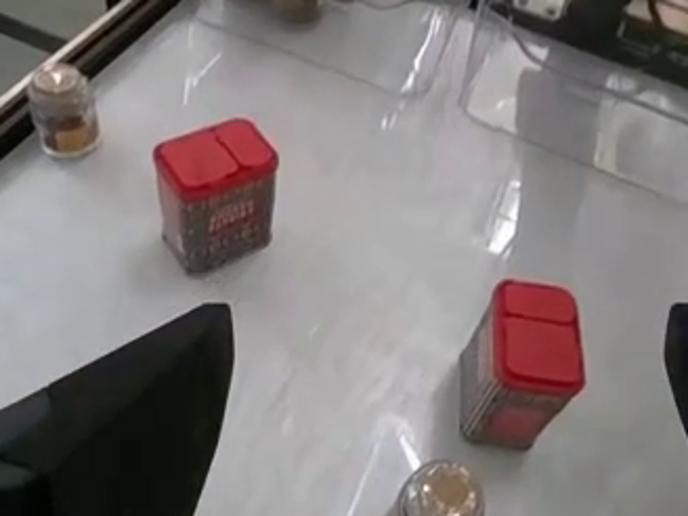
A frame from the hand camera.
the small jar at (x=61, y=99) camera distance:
45 centimeters
